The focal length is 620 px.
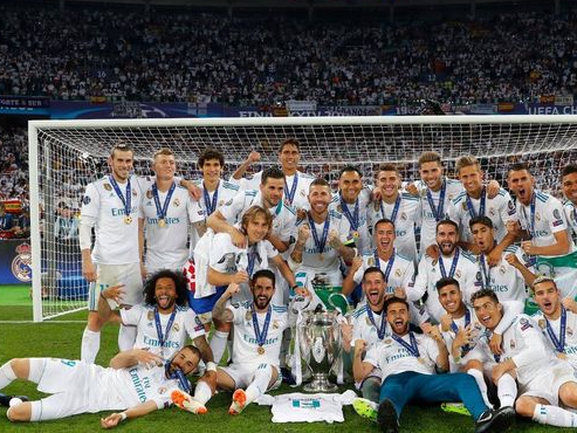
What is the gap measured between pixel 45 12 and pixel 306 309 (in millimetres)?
28413

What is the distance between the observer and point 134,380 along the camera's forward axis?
4.64m

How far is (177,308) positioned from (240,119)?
2.79 metres

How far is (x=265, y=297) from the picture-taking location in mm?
5104

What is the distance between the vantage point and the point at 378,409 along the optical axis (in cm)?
408

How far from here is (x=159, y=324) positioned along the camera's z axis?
4.91 m

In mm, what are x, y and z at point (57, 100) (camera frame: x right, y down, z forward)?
(-8953, -4554, 25058)

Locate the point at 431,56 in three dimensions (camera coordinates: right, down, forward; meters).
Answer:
(6.71, -7.51, 28.62)

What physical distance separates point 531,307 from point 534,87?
75.5 feet

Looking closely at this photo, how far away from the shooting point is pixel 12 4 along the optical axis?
2943cm

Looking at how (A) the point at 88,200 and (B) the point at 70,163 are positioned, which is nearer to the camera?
(A) the point at 88,200

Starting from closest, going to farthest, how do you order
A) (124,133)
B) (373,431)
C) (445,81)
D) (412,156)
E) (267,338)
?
(373,431), (267,338), (124,133), (412,156), (445,81)

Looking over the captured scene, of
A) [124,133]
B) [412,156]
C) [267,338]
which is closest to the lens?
[267,338]

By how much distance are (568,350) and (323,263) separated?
227 cm

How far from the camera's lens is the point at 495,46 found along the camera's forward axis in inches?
1117

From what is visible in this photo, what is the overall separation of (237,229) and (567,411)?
2.87 meters

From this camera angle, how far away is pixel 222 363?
5835 mm

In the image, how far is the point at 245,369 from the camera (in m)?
4.98

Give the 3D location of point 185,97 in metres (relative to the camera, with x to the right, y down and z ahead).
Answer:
(-4.27, -4.97, 26.37)

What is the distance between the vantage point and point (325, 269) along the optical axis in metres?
5.82

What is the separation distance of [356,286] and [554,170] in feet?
26.9

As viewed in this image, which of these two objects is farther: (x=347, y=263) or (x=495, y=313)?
(x=347, y=263)
